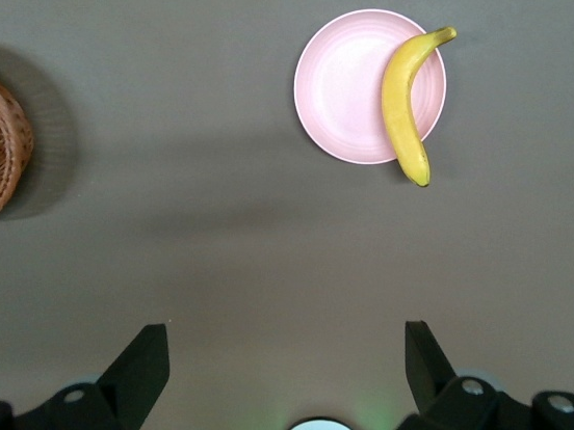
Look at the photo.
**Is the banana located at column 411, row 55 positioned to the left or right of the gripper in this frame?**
I'd say right.

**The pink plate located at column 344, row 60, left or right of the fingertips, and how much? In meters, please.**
Around 0.056m right.

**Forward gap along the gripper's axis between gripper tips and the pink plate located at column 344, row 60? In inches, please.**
Approximately 15.3in.

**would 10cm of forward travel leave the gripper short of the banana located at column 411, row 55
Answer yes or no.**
Yes.

